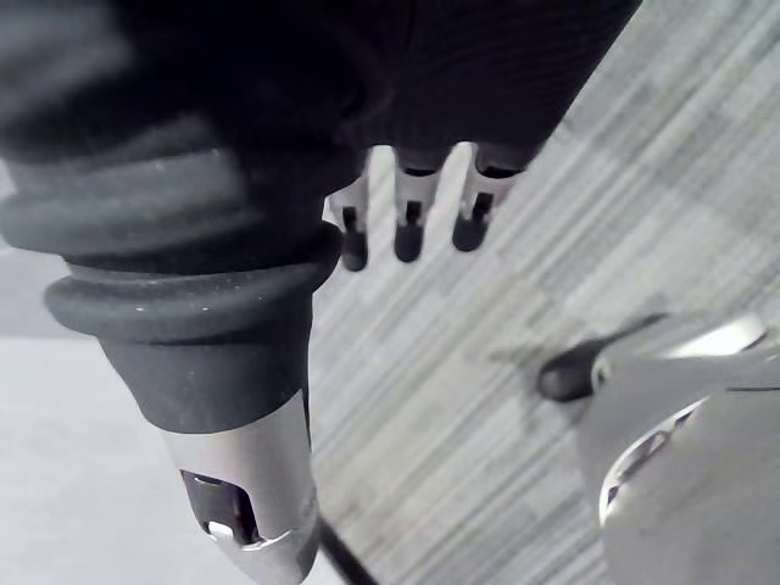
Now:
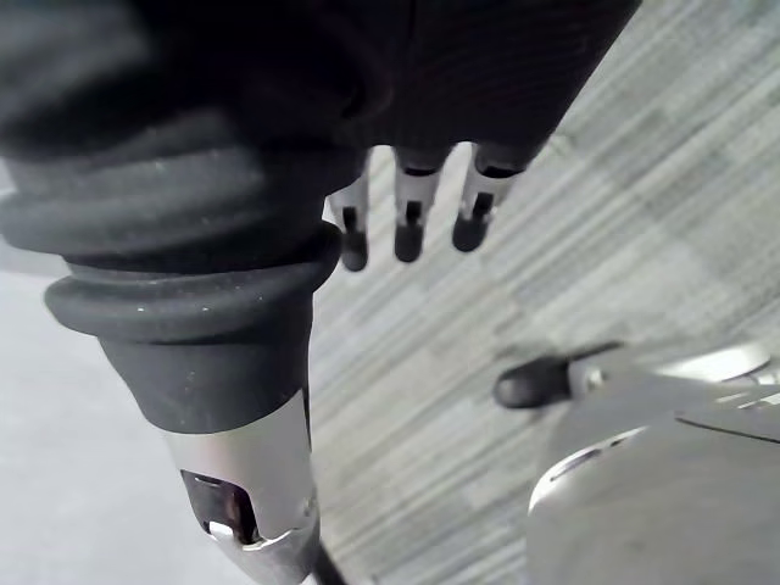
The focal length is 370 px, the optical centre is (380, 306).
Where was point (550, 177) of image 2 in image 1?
[553, 163]
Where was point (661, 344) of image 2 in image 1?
[702, 308]
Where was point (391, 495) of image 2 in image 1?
[446, 517]
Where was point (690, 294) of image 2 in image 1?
[720, 253]
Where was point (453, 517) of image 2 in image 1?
[519, 530]
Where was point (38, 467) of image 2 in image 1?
[66, 540]
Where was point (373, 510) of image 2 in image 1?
[429, 537]
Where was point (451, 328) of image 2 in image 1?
[480, 328]
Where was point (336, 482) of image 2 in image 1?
[383, 513]
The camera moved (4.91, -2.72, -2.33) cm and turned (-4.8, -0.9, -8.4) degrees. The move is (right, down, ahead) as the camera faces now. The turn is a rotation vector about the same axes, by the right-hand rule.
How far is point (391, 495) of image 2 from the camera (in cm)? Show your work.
In image 1: (446, 517)
Lens distortion: small
With the camera's turn undone = (446, 517) rotated by (4.8, 0.9, 8.4) degrees = (421, 486)
Parallax in x = 421 − 391 = 30 px
Pixels from centre = 421 − 380 = 41 px
Depth = (focal length × move right − pixels from centre × move ahead) / parallax = (370 × 4.91 − 41 × (-2.33)) / 30 = (1816.7 − (-95.53)) / 30 = 1912.23 / 30 = 63.7 cm
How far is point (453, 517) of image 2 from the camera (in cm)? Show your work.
In image 1: (519, 530)
Lens distortion: small
With the camera's turn undone = (519, 530) rotated by (4.8, 0.9, 8.4) degrees = (488, 508)
Parallax in x = 488 − 453 = 35 px
Pixels from centre = 488 − 380 = 108 px
Depth = (focal length × move right − pixels from centre × move ahead) / parallax = (370 × 4.91 − 108 × (-2.33)) / 35 = (1816.7 − (-251.64)) / 35 = 2068.34 / 35 = 59.1 cm
